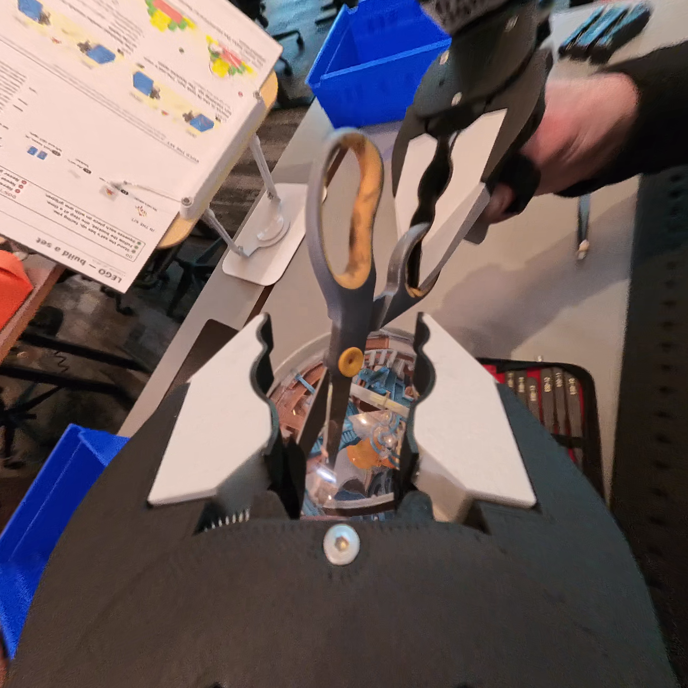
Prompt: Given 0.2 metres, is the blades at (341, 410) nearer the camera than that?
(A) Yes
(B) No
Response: A

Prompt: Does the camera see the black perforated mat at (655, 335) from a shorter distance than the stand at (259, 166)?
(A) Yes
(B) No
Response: A

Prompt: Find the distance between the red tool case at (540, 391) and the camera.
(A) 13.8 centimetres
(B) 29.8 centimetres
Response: B

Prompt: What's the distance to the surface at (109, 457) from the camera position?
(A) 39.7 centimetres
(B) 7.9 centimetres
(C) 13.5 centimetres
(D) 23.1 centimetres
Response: A

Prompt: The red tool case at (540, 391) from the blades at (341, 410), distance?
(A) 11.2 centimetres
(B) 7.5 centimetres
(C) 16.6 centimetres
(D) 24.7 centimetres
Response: D

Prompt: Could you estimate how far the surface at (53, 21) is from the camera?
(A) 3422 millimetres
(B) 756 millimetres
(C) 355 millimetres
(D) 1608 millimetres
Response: C

